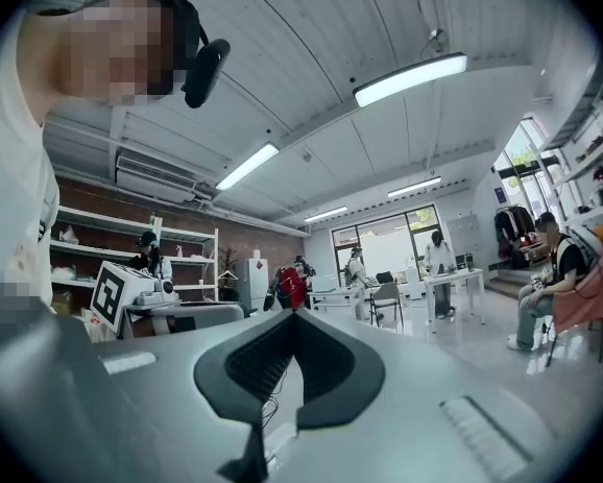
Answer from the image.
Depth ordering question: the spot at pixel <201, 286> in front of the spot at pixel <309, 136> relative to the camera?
Nope
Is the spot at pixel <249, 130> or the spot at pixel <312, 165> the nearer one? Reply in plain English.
It looks like the spot at pixel <249, 130> is nearer.
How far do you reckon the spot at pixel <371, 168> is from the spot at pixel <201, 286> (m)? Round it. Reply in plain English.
About 3.7 metres, straight-line.
